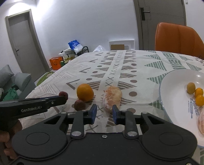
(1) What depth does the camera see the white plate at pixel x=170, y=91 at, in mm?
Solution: 162 mm
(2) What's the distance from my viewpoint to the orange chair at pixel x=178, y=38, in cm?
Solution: 48.2 cm
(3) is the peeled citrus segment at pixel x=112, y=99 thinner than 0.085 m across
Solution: yes
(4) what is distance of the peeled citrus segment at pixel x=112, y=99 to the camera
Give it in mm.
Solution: 182 mm
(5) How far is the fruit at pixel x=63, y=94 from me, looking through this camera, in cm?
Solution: 19.9 cm
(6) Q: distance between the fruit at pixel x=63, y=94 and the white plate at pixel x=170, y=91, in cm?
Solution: 23.2 cm
